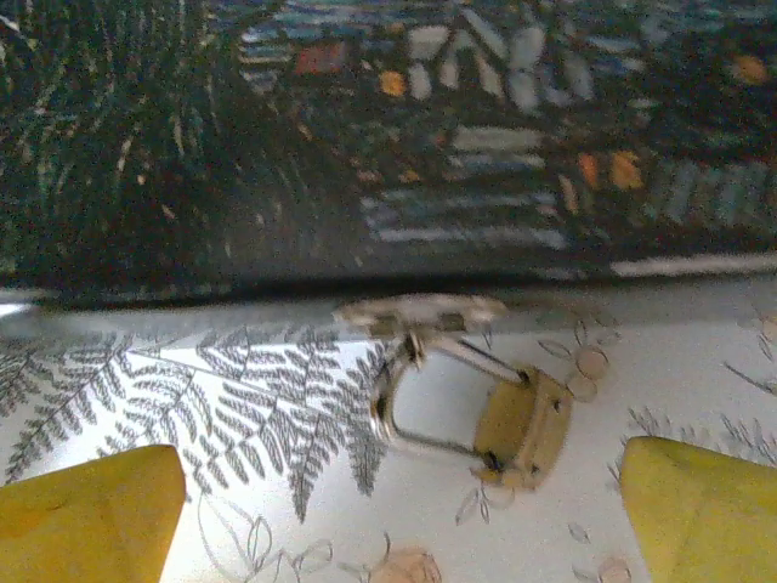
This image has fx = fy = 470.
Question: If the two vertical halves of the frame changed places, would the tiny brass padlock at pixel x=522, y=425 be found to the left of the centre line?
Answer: yes

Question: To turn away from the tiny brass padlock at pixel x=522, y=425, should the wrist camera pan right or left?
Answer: left

